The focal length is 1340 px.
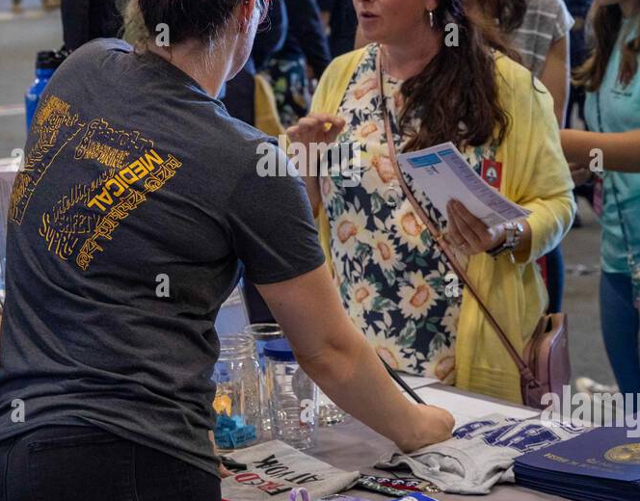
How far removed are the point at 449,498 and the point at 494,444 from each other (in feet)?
0.65

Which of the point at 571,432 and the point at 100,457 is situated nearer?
the point at 100,457

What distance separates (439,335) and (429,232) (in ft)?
0.67

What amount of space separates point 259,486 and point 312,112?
3.36ft

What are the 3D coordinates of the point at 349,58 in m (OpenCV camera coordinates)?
(0.06, -0.41, 2.84)

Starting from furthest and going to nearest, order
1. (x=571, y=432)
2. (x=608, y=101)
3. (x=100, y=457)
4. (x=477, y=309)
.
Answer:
(x=608, y=101)
(x=477, y=309)
(x=571, y=432)
(x=100, y=457)

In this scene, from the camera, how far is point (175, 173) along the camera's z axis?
1.63m

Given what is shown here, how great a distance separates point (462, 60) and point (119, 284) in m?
1.23

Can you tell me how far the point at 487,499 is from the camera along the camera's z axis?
186 cm

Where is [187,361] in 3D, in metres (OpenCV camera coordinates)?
(-0.17, 0.14, 1.69)

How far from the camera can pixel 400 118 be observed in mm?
2684

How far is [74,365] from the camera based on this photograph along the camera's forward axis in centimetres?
165

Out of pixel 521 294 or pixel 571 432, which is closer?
pixel 571 432

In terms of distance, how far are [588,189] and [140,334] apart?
3.68m

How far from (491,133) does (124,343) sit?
120 cm

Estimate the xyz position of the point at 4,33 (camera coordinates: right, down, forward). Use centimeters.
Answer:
(-428, -295, 1800)

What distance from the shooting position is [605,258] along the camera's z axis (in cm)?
317

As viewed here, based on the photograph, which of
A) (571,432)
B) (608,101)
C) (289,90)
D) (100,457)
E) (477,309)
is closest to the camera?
(100,457)

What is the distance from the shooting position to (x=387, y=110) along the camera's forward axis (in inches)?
106

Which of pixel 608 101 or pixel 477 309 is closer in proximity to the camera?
pixel 477 309

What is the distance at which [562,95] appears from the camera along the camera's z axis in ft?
11.6

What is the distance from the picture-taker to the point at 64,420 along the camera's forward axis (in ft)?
5.33

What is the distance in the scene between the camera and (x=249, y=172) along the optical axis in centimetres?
165
